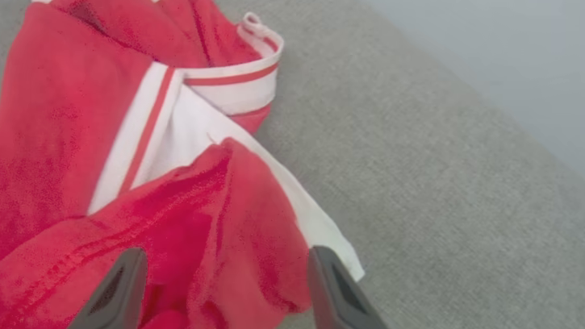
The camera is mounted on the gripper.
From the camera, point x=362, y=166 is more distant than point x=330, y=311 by 15.5cm.
